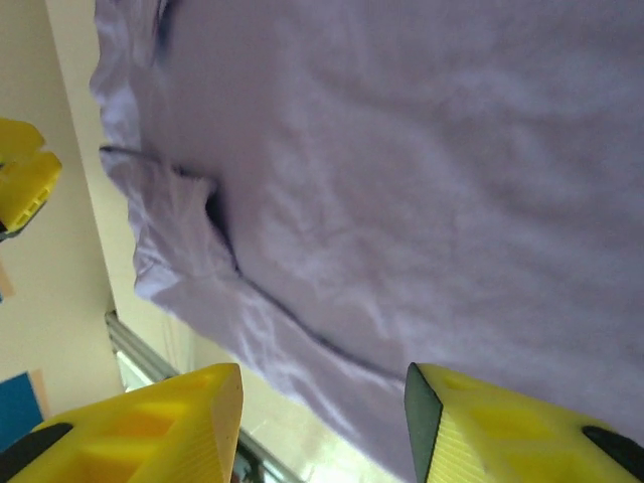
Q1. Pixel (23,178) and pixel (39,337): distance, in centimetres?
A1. 43.4 cm.

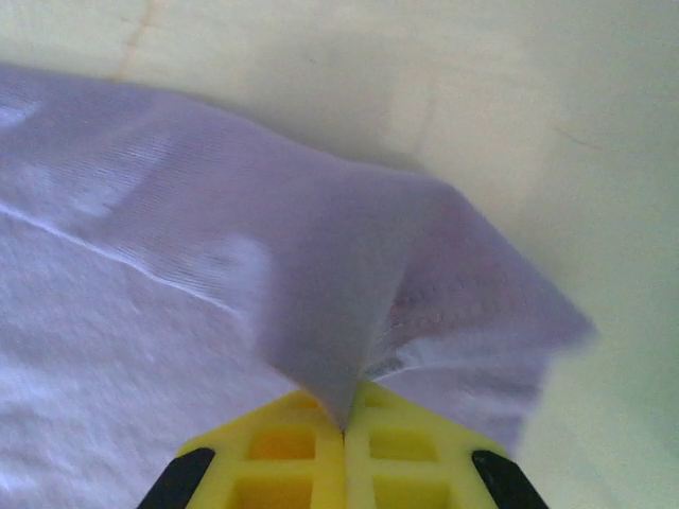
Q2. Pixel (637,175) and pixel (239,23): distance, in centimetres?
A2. 10.0 cm.

